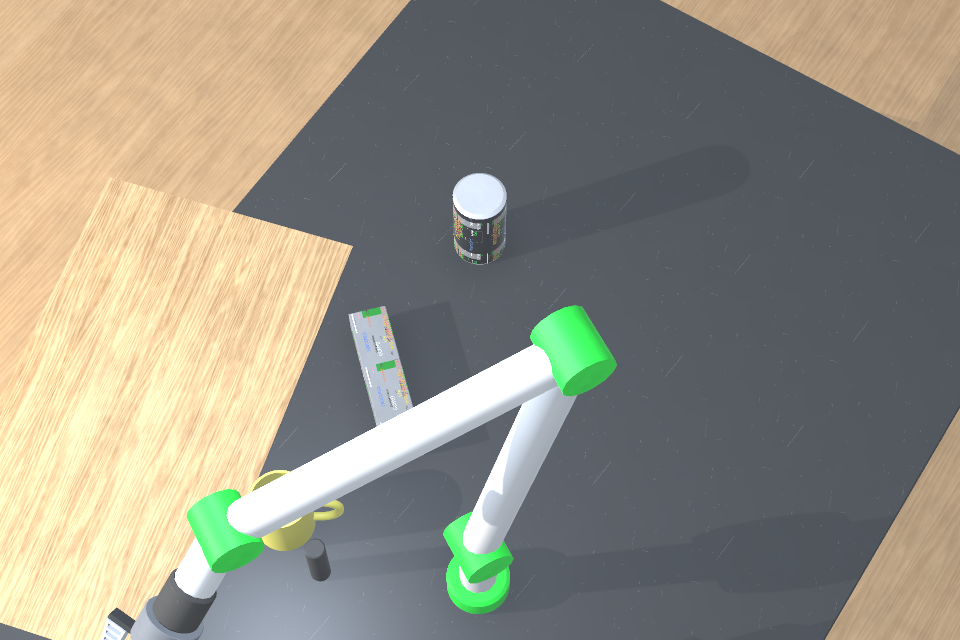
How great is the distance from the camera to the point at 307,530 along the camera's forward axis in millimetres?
1974

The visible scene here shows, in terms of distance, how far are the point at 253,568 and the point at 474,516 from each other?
336 mm

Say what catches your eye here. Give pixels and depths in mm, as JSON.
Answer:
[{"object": "can", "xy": [479, 218], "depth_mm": 2058}, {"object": "box", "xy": [380, 364], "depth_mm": 2061}]

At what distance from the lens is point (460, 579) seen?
1939mm

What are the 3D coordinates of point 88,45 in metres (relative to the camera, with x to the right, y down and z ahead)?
(-0.710, -0.498, 3.081)

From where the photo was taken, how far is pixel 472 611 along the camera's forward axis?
194.6 centimetres

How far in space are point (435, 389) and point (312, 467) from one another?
0.508 meters

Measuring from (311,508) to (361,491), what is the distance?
16.78 inches

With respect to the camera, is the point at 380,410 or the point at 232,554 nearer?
the point at 232,554

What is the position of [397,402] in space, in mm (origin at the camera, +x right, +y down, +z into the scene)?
(-99, 99, 2038)

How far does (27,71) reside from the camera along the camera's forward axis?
3.055 metres

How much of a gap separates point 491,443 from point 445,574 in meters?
0.174

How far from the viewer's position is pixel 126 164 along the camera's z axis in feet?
9.730

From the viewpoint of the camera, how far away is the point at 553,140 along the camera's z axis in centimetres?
225.0

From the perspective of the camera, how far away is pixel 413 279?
215.5cm

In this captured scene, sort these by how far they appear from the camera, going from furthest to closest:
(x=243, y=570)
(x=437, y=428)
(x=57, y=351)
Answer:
1. (x=57, y=351)
2. (x=243, y=570)
3. (x=437, y=428)

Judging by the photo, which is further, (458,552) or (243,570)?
(243,570)

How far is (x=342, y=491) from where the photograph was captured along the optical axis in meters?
1.588
